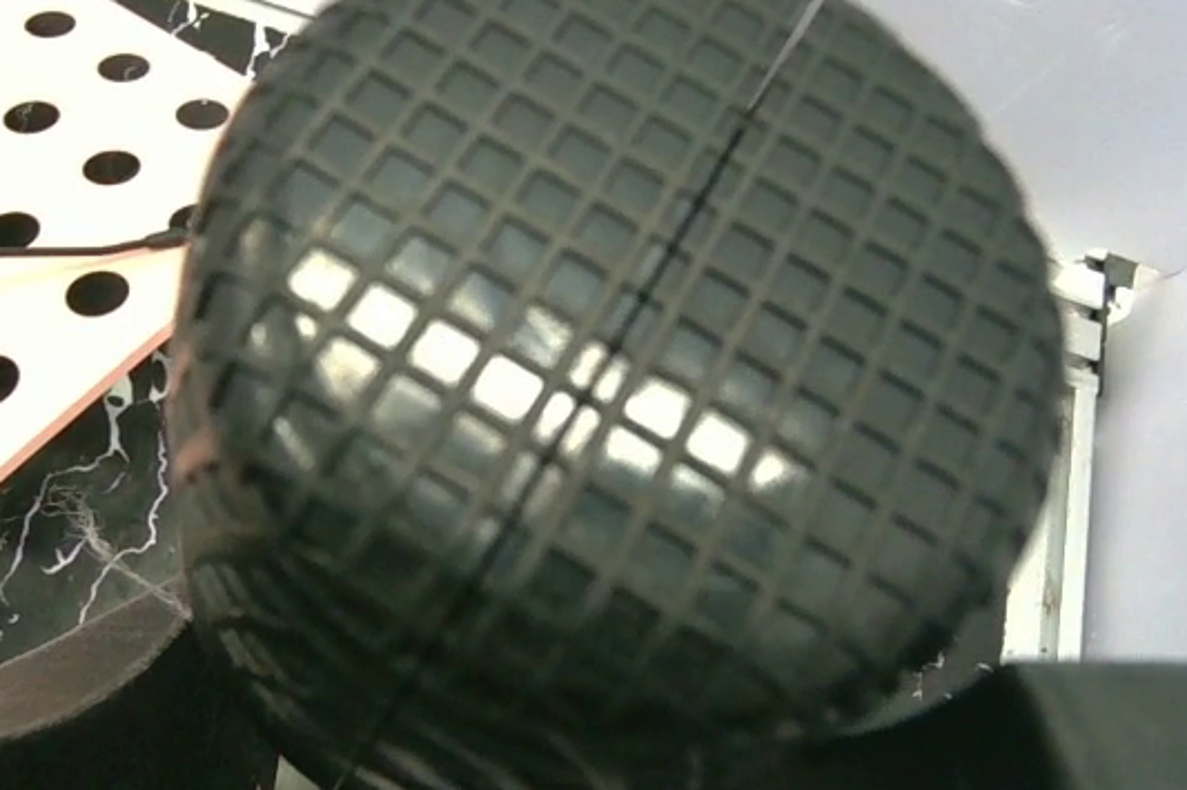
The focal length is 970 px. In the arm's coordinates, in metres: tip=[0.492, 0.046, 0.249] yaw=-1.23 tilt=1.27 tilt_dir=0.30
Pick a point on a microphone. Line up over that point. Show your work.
Microphone: pixel (615, 392)
Going straight down, the gripper lands at: (445, 527)
Offset right in the image ≈ 0.005 m
Offset up in the image ≈ -0.017 m (as if seen from straight overhead; perspective puts the point's pixel above the landing spot)
Image right, in the arm's axes = (cos(yaw), sin(yaw)) = (cos(-1.23), sin(-1.23)) = (0.334, -0.942)
Image up, in the arm's axes = (-sin(yaw), cos(yaw)) = (0.942, 0.334)
Move = offset right × image right + offset up × image up = 0.005 × (0.334, -0.942) + (-0.017) × (0.942, 0.334) = (-0.014, -0.010) m
Goal = tip + move = (0.492, 0.046) + (-0.014, -0.010) = (0.478, 0.036) m
Length of the move = √((-0.014)² + (-0.010)²) = 0.017 m
Lined up already (within 0.02 m)? 0.017 < 0.02, so yes
